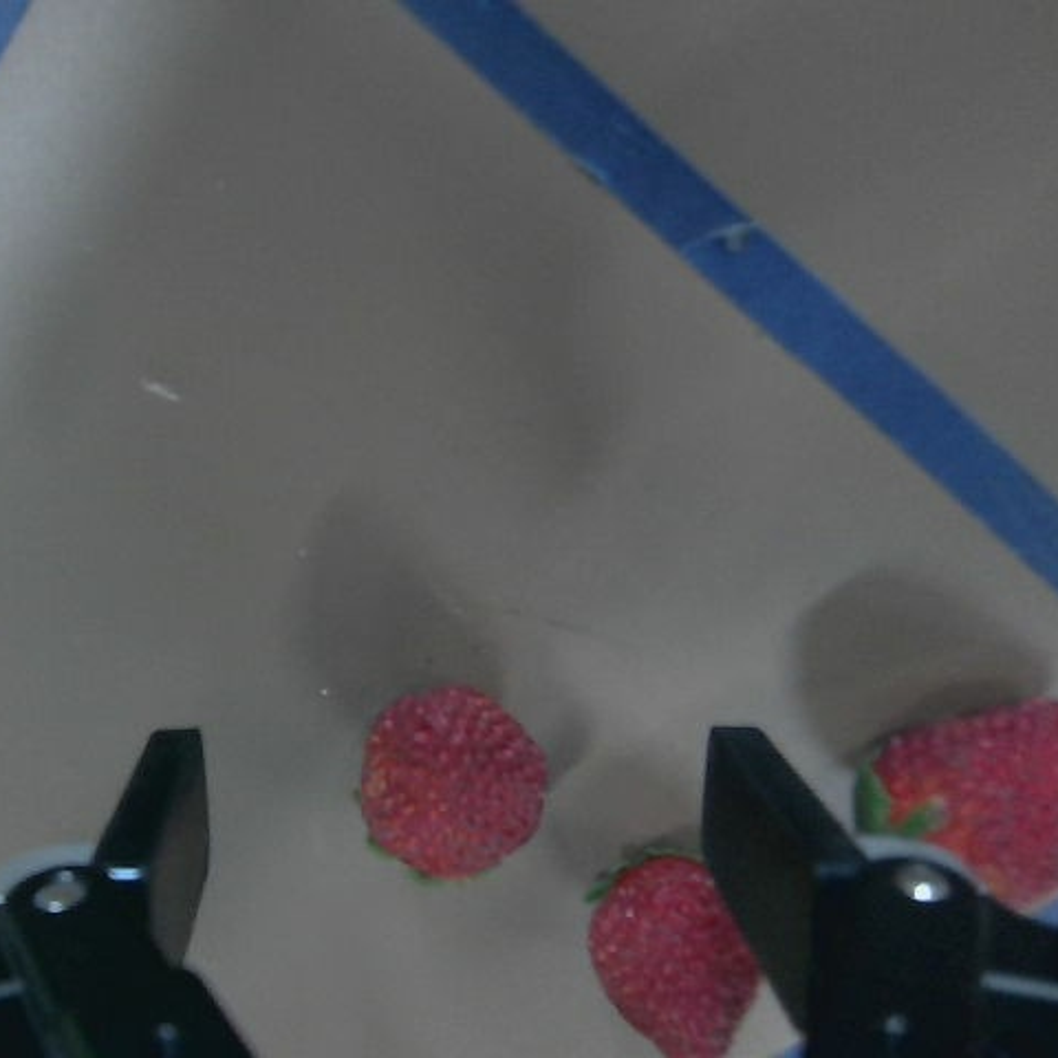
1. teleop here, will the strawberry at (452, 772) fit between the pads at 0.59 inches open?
No
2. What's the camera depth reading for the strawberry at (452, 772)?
6.3 inches
